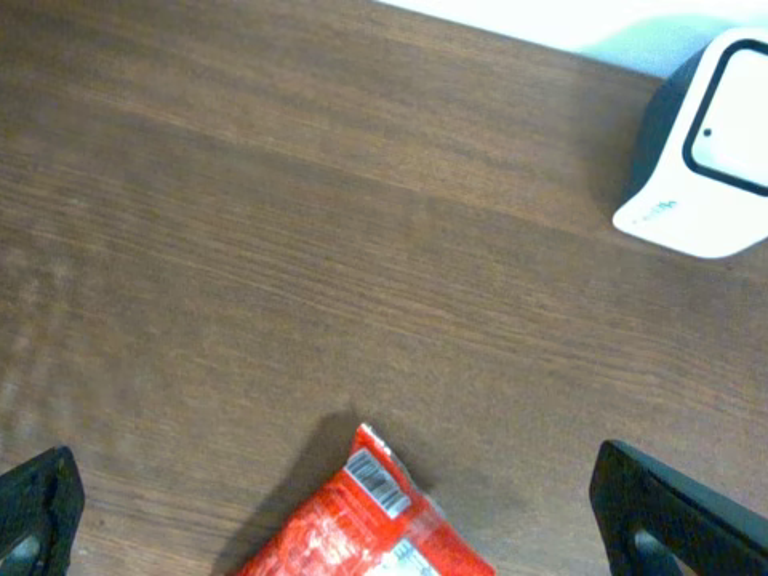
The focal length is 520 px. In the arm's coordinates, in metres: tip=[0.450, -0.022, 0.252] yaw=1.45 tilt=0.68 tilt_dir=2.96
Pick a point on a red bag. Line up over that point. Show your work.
Red bag: at (368, 528)
Going straight down, the gripper lands at: (319, 425)
Offset right in the picture: about 0.029 m
Offset up in the picture: about -0.057 m
Picture right, in the arm's axes = (cos(yaw), sin(yaw)) = (cos(1.45), sin(1.45)) = (0.121, 0.993)
Picture up, in the arm's axes = (-sin(yaw), cos(yaw)) = (-0.993, 0.121)
Move = offset right * picture right + offset up * picture up = 0.029 * (0.121, 0.993) + (-0.057) * (-0.993, 0.121) = (0.060, 0.022) m
New position = tip + move = (0.450, -0.022) + (0.060, 0.022) = (0.510, 0.000) m
Distance to move = sqrt(0.060^2 + 0.022^2) = 0.064 m
Lined up to begin with (within 0.02 m)? 0.064 >= 0.02, so no
